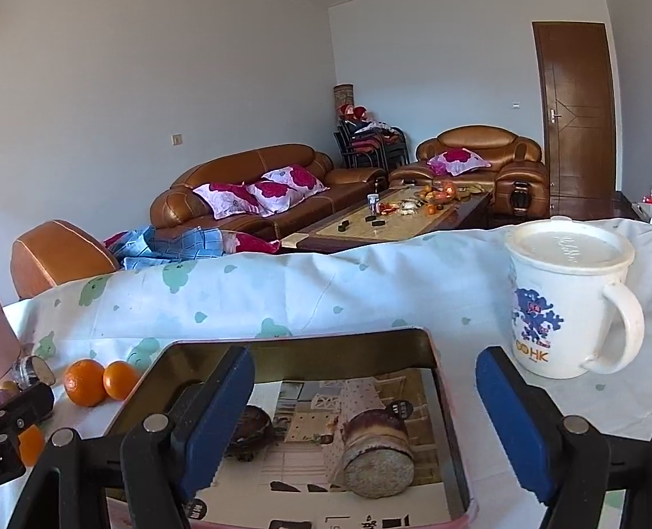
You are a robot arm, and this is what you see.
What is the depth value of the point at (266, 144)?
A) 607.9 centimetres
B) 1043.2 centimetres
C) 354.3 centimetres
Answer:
C
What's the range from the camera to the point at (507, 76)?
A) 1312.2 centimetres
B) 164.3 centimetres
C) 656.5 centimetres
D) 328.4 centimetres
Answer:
D
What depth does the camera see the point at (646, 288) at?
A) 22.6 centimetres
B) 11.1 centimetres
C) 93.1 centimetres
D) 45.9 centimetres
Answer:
A
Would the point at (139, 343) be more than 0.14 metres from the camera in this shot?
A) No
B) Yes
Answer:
B
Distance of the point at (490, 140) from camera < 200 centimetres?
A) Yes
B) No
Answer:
B
